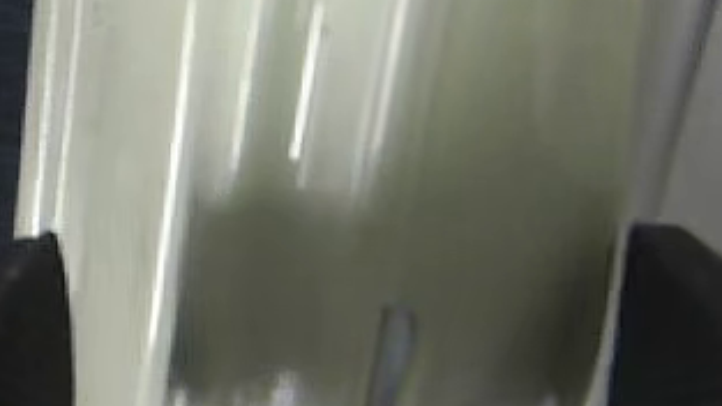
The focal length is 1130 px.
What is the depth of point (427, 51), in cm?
10.2
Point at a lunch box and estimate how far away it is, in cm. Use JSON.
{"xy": [277, 130], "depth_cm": 11.4}
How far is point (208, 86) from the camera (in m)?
0.123
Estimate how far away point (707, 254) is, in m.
0.108
